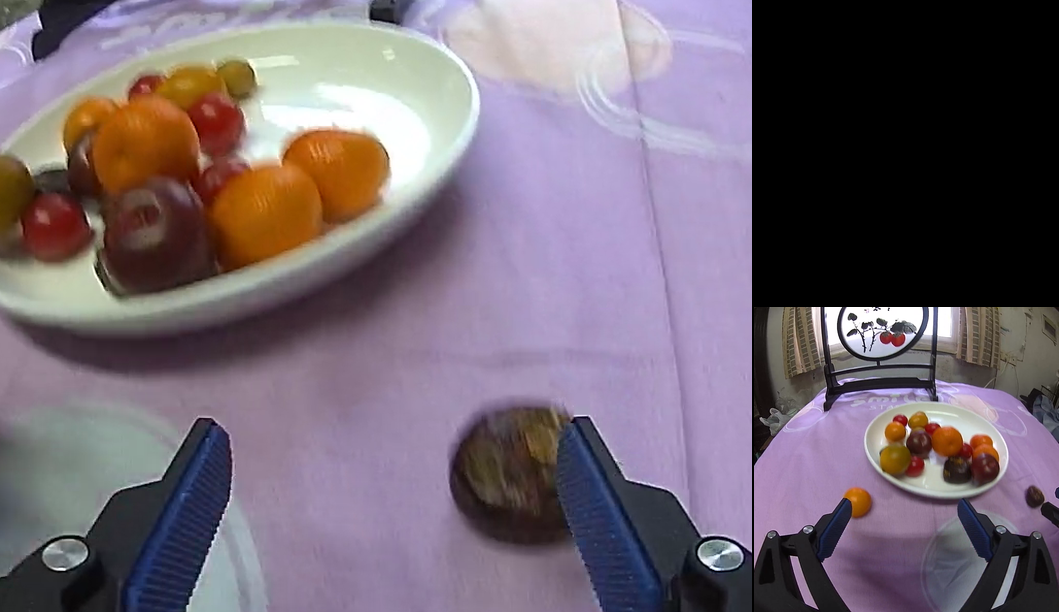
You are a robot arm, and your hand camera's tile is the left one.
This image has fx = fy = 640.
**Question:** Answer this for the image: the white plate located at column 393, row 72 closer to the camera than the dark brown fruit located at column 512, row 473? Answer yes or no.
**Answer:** no

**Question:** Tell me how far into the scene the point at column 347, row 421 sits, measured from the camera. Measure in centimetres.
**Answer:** 19.7cm

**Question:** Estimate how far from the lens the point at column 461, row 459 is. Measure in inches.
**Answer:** 6.4in

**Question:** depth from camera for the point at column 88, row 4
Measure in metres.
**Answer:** 0.551m

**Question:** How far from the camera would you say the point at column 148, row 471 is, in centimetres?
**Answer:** 19.0cm

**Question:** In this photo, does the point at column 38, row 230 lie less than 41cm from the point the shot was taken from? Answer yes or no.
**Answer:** yes

